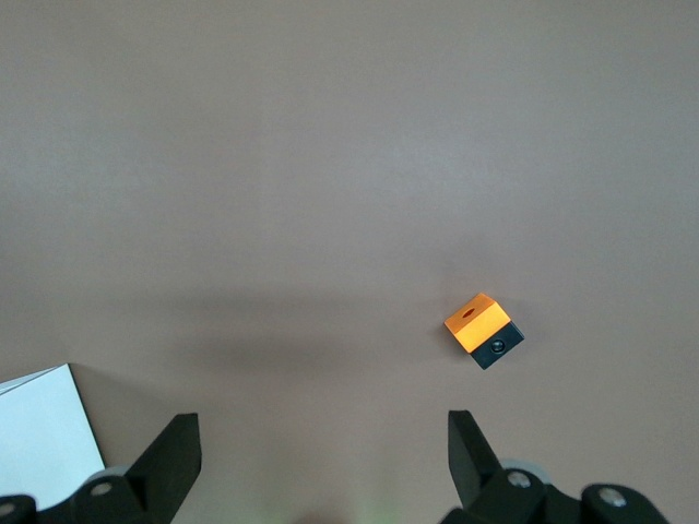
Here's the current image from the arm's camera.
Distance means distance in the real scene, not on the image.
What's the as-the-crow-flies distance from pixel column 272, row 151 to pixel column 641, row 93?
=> Somewhere around 0.534m.
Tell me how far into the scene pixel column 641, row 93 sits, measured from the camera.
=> Somewhere near 0.594m.
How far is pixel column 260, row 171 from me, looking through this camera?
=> It's 0.624m away.
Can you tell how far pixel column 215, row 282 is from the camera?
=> The camera is 0.643m from pixel column 215, row 282.
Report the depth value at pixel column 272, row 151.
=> 0.620m from the camera.
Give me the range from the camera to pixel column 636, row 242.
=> Around 0.616m.
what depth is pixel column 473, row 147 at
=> 0.610m.
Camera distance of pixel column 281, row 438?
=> Pixel column 281, row 438 sits about 0.668m away.
